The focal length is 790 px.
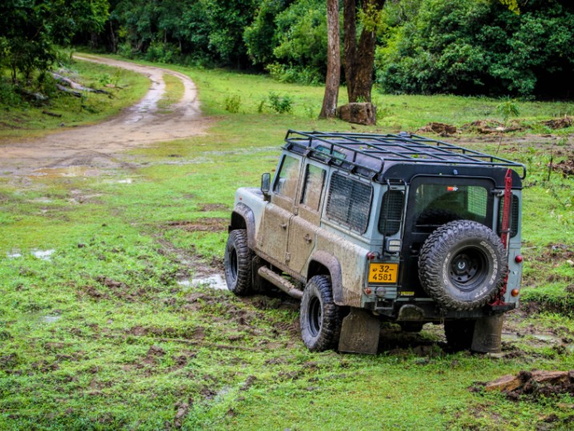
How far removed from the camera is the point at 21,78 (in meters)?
33.7

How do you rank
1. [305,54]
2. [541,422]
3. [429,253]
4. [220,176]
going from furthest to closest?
[305,54]
[220,176]
[429,253]
[541,422]

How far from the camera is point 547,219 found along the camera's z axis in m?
15.1

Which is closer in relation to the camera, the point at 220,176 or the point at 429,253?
the point at 429,253

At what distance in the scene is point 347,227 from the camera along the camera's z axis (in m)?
8.02

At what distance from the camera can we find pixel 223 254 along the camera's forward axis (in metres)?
12.6

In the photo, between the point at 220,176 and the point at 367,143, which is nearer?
the point at 367,143

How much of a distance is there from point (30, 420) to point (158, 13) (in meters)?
64.0

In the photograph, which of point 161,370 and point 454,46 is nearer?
point 161,370

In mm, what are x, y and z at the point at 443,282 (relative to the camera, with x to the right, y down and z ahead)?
(1447, 619, 7302)

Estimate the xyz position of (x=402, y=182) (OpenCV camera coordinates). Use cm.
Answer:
(110, -32, 751)

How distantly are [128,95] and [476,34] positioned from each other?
17.8 meters

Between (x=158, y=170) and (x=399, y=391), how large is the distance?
1426 cm

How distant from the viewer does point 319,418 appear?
6339 millimetres

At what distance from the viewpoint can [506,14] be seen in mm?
39204

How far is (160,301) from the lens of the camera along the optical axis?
10.1m

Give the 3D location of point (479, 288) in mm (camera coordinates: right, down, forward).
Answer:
(1829, 694, 7460)

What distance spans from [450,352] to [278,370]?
6.73ft

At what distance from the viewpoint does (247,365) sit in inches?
301

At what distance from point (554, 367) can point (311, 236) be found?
112 inches

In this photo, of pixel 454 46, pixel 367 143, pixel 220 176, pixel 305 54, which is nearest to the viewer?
pixel 367 143

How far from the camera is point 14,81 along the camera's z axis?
3163cm

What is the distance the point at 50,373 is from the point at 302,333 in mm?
2702
